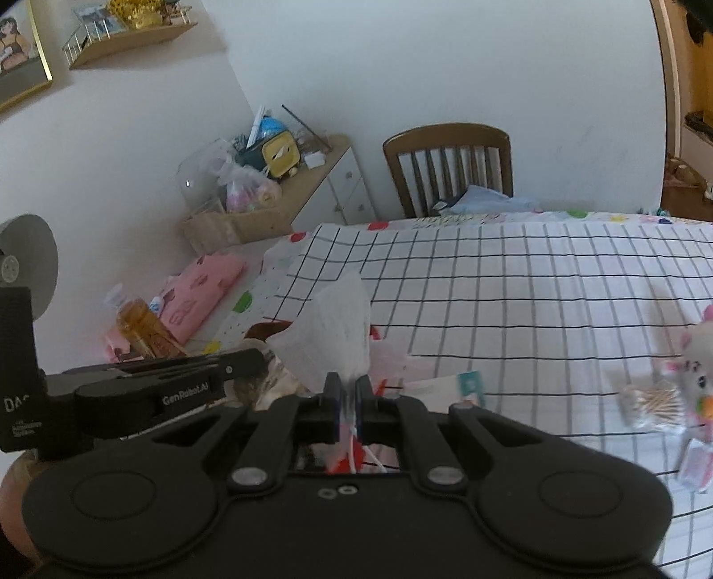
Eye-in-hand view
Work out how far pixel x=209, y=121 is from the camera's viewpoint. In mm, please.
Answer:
959 mm
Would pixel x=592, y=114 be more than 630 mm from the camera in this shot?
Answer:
Yes
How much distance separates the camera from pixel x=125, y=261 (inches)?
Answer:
27.2 in
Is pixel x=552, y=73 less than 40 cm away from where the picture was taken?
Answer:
No
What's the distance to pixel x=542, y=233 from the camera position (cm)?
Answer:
48.3 cm
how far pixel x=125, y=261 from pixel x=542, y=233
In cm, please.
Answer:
91.5 cm
